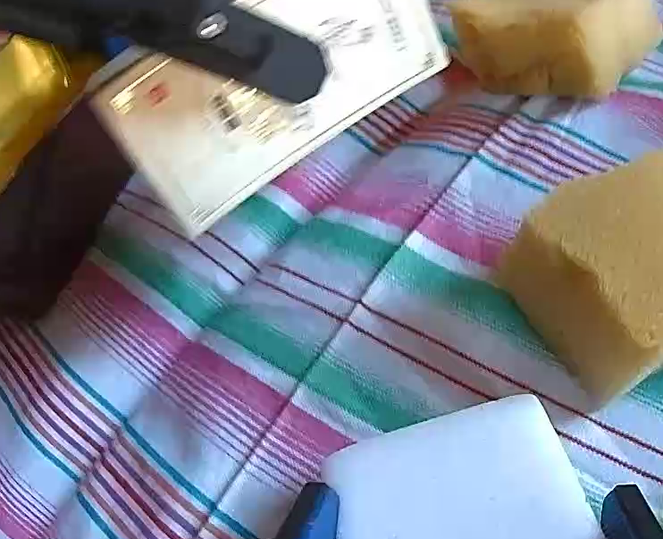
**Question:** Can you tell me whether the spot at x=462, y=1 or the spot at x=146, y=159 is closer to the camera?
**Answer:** the spot at x=146, y=159

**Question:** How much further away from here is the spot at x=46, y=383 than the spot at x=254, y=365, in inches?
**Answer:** about 1.1 inches

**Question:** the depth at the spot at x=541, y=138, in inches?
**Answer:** about 7.8 inches

